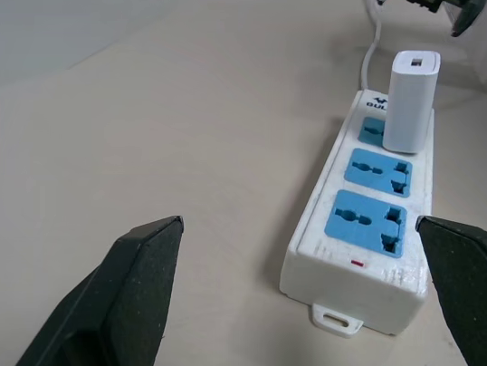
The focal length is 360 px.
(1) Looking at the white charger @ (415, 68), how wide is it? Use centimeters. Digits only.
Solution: 2.2
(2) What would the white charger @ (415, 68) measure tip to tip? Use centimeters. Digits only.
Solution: 5.5
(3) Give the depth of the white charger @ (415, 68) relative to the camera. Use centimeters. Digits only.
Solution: 17.6
